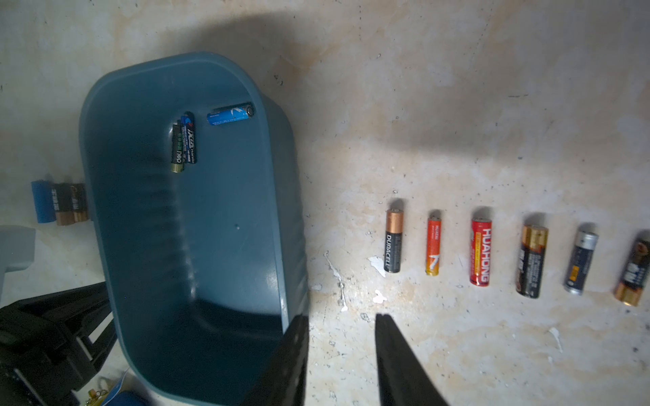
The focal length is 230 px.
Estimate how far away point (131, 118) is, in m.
0.20
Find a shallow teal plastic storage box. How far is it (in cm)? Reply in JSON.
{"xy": [201, 240], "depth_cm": 23.9}
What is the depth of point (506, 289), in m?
0.18
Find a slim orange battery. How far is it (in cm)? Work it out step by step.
Position in the image: (434, 220)
Edge pixels: (432, 275), (434, 216)
Apparent size = sqrt((434 - 432)**2 + (275 - 216)**2) = 59 px
Real size ~ 4.5 cm
Depth = focal length * real size / apparent size = 230 * 4.5 / 59 = 17.5 cm
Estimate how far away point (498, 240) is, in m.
0.18
